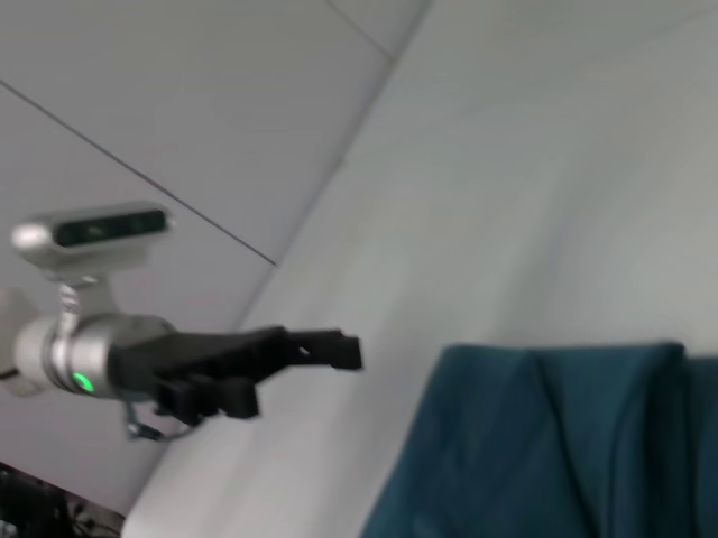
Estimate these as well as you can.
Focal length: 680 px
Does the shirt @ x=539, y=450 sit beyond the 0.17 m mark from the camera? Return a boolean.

true

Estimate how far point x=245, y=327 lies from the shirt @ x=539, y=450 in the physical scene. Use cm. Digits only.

68.4

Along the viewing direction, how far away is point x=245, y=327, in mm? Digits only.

964

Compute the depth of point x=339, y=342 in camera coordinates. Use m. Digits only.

0.411

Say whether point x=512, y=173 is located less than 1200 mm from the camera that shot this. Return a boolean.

true

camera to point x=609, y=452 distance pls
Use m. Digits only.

0.299

